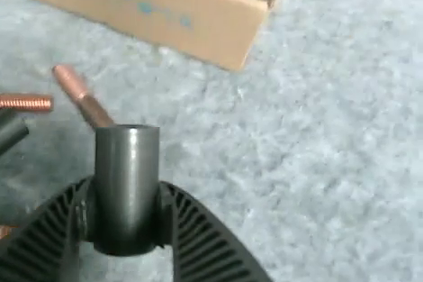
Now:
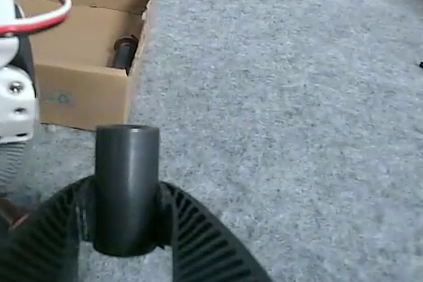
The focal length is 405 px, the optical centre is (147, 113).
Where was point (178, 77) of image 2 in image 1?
[308, 17]
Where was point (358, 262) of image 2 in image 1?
out of view
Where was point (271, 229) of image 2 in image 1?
[392, 211]
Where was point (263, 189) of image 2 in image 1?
[389, 165]
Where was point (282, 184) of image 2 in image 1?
[412, 164]
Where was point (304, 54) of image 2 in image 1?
out of view
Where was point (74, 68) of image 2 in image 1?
out of view
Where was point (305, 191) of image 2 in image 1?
out of view
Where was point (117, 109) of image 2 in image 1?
[240, 43]
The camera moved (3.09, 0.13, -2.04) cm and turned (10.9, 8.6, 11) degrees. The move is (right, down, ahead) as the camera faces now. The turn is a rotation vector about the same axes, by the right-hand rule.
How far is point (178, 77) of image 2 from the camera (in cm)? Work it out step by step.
In image 1: (308, 17)
Lens distortion: small
Without the rotation = (308, 17) rotated by (-10.9, -8.6, -11) degrees = (225, 77)
Shift in x = 225 - 178 = 47 px
Pixels from centre = 225 - 147 = 78 px
Depth = (focal length · move right - pixels from centre · move ahead) / shift = (405 · 3.09 - 78 · (-2.04)) / 47 = (1251.45 - (-159.12)) / 47 = 1410.57 / 47 = 30.0 cm
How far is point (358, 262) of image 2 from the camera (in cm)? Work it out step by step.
In image 1: out of view, so can't triangulate
Estimated depth ≈ 21.1 cm
